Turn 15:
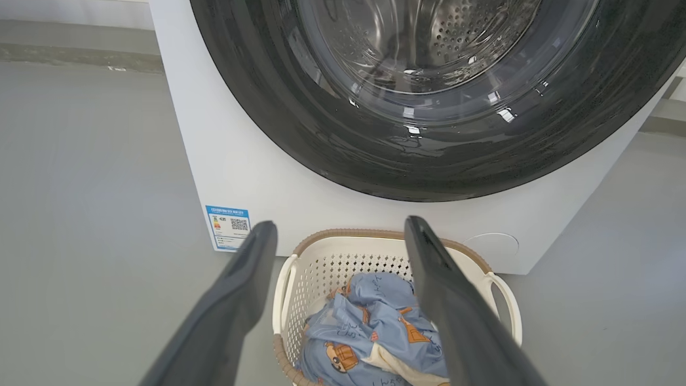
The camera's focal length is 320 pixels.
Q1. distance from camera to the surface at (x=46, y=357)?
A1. Roughly 437 millimetres.

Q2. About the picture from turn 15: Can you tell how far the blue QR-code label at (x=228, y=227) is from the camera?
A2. Roughly 519 millimetres.

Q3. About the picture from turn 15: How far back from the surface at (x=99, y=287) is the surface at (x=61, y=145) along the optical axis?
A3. Roughly 229 millimetres.

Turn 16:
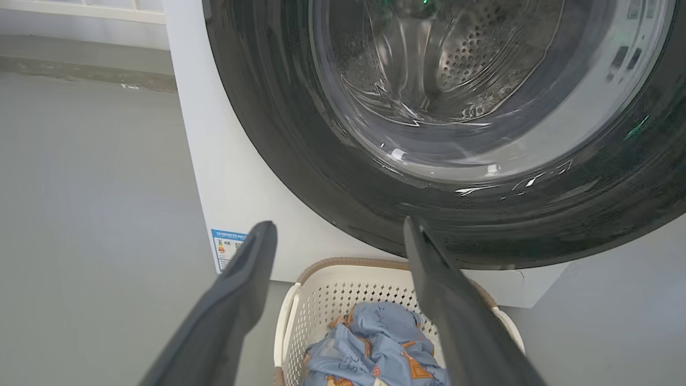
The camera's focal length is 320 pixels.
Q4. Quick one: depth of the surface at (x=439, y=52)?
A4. Roughly 359 millimetres.

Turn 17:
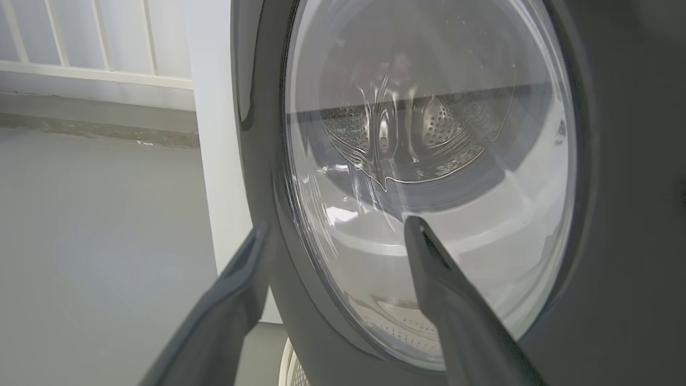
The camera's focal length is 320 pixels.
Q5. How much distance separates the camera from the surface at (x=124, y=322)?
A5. Roughly 600 millimetres.

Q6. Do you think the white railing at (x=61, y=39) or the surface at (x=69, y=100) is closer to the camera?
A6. The white railing at (x=61, y=39).

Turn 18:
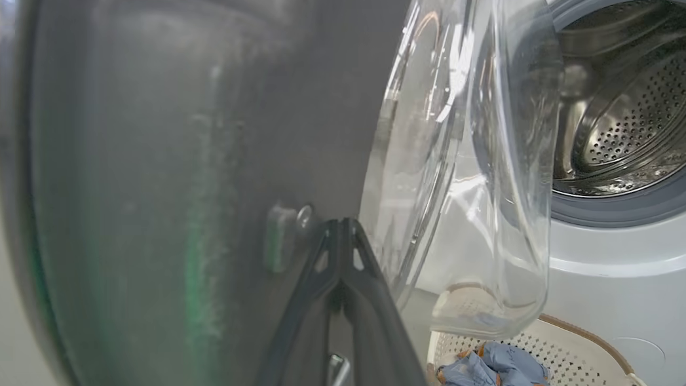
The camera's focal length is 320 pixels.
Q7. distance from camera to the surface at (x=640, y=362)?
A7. Roughly 517 millimetres.

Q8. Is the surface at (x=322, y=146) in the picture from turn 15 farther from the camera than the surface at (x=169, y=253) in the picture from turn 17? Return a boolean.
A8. False

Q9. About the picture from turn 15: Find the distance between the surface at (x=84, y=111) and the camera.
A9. Roughly 856 millimetres.

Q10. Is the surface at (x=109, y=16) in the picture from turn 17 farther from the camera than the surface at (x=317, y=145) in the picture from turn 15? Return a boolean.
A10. True

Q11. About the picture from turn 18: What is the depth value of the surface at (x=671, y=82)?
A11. Roughly 540 millimetres.

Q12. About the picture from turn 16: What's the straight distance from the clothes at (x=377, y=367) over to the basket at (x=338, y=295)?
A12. Roughly 125 millimetres.

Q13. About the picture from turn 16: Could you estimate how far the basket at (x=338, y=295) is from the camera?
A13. Roughly 506 millimetres.

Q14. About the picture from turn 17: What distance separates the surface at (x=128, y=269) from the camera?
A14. Roughly 700 millimetres.

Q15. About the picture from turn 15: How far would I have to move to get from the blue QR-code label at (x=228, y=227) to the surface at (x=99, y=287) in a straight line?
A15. Roughly 222 millimetres.

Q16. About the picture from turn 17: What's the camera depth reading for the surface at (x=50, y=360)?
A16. Roughly 528 millimetres.

